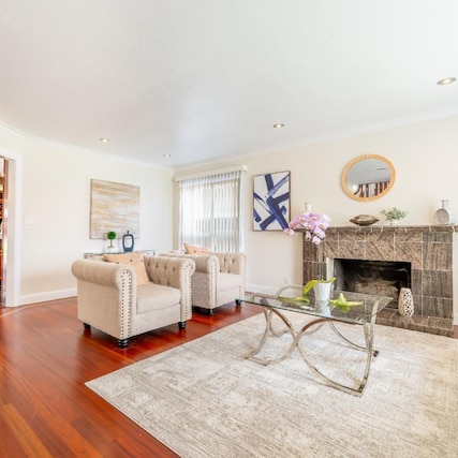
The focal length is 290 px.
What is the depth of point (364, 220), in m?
3.758
